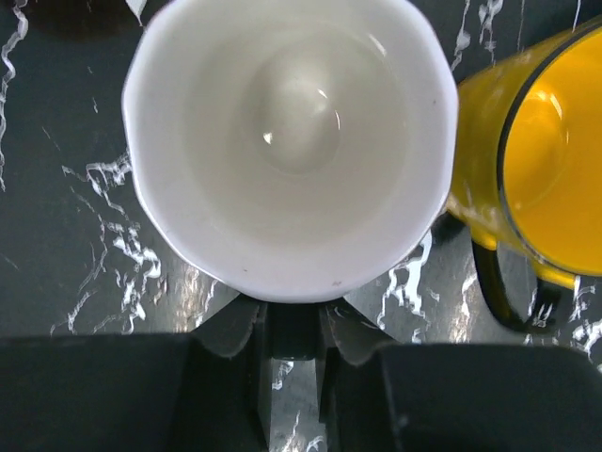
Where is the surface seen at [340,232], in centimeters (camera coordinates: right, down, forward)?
(1.0, 0.1, 10.2)

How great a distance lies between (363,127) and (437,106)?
0.028 meters

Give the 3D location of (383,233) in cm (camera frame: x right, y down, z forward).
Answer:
(2.1, 0.1, 9.7)

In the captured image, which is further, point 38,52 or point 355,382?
point 38,52

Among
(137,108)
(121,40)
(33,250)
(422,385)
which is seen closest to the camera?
(422,385)

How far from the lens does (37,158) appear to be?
197mm

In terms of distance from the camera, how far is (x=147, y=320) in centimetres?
22.1

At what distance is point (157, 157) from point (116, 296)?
0.526 ft

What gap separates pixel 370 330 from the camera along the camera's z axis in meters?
0.084

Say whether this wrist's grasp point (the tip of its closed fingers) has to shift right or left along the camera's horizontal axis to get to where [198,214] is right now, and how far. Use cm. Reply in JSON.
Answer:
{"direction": "left", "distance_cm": 2.5}

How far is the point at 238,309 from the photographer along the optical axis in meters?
0.097

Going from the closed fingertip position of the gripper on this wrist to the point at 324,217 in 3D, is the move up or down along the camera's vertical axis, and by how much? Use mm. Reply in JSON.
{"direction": "up", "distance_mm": 23}

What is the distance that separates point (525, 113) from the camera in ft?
0.634

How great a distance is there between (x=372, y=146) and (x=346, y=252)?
3.4 centimetres

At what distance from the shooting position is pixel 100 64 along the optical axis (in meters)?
0.188

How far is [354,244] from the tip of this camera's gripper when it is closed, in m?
0.055

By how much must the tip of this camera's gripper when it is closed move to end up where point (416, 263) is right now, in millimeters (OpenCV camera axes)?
(69, 1, 67)

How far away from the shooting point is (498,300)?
17.0 centimetres

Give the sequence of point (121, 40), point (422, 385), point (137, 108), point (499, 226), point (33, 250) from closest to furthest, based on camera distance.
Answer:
point (422, 385)
point (137, 108)
point (499, 226)
point (121, 40)
point (33, 250)

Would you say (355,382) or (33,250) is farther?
(33,250)

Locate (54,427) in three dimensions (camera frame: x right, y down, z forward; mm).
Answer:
(-20, 16, 29)

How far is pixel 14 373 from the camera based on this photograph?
0.031m

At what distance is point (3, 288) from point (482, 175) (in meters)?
0.260

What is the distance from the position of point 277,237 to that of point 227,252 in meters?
0.015

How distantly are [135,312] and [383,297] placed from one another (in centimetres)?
14.9

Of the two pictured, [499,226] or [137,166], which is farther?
[499,226]

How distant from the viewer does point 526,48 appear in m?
0.191
